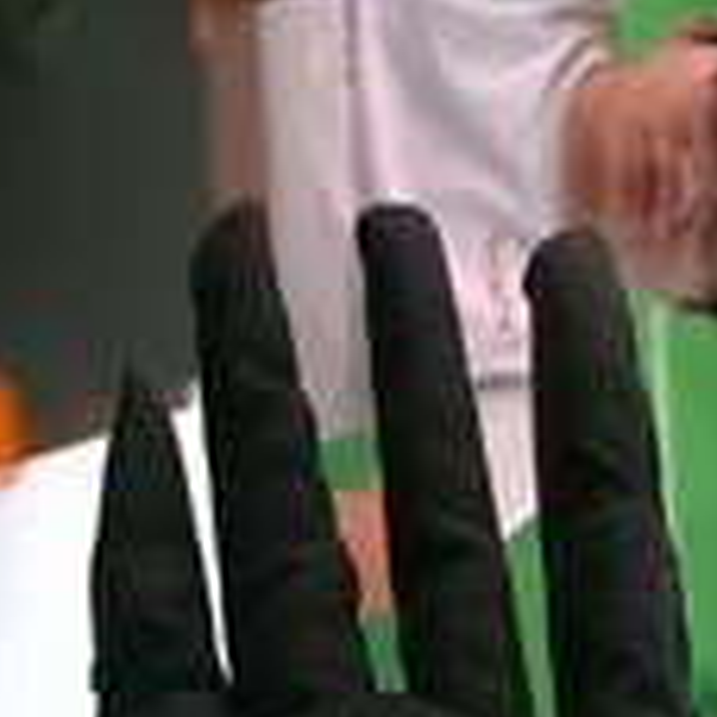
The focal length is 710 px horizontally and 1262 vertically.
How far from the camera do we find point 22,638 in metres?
0.224

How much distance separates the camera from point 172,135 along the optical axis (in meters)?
0.363

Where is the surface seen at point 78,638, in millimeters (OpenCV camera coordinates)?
(-98, 56, 255)

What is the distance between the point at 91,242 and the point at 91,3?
0.056m

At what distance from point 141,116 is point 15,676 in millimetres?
160

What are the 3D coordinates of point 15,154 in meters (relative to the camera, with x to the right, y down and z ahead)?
(-0.111, -0.037, 0.237)

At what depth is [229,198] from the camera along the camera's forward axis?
0.446m

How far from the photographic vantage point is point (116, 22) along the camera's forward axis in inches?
12.26

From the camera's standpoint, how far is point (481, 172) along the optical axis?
0.759 meters

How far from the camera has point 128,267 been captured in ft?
1.014

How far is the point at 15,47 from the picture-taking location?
0.240 meters

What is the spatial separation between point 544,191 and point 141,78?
515 mm

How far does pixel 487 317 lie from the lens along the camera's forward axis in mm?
776

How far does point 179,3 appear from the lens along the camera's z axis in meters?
0.385

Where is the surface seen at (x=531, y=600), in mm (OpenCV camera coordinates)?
(337, 265, 1361)
